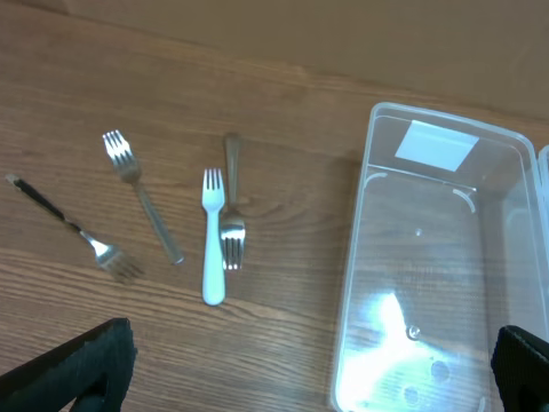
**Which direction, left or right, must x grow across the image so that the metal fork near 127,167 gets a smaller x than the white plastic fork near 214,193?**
Right

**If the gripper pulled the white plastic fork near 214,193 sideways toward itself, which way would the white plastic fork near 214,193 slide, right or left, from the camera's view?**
Right

